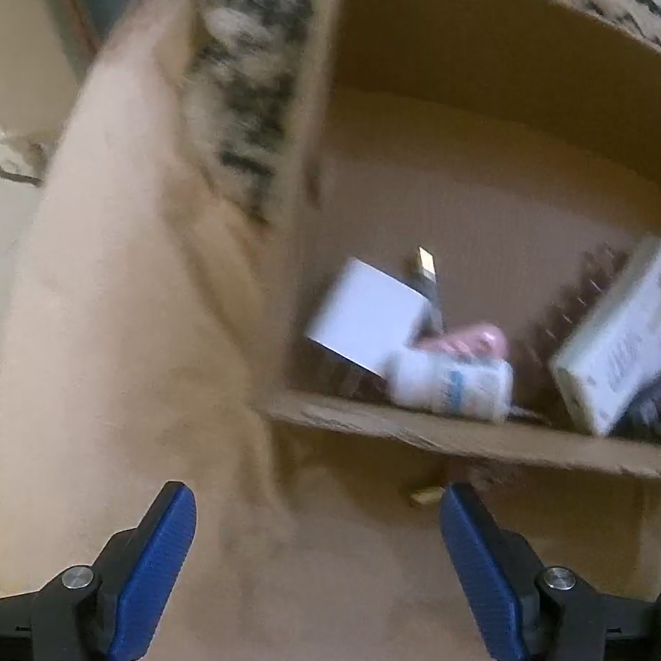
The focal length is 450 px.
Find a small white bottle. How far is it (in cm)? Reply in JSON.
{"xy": [474, 388], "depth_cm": 17.0}
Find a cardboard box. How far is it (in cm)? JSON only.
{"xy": [474, 120], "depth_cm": 22.1}
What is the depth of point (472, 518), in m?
0.099
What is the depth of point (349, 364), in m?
0.203
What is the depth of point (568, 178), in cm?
22.1
